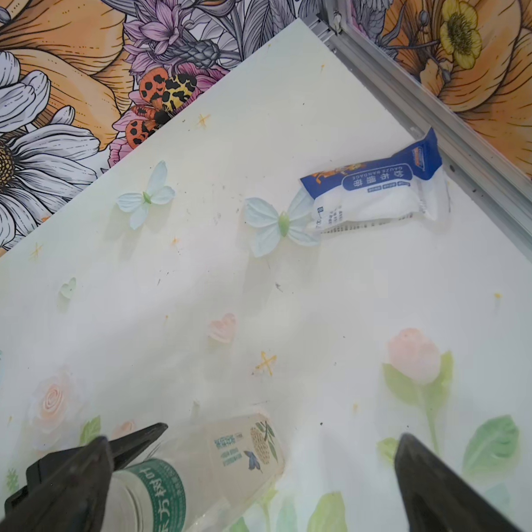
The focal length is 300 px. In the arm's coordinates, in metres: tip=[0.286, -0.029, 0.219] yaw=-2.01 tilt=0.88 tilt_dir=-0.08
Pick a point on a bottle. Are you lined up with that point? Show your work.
Bottle: pixel (149, 492)
Where the gripper would land if lowered straight down: (341, 411)
Offset right in the image ≈ -0.078 m
Offset up in the image ≈ -0.031 m
Image right, in the arm's axes = (cos(yaw), sin(yaw)) = (cos(-2.01), sin(-2.01)) = (-0.425, -0.905)
Image up, in the arm's axes = (-sin(yaw), cos(yaw)) = (0.905, -0.425)
Move = offset right * image right + offset up * image up = -0.078 * (-0.425, -0.905) + (-0.031) * (0.905, -0.425) = (0.005, 0.084) m
Goal = tip + move = (0.286, -0.029) + (0.005, 0.084) = (0.291, 0.055) m
Distance to move = sqrt(0.005^2 + 0.084^2) = 0.084 m
Lined up (within 0.02 m)? 0.084 >= 0.02, so no
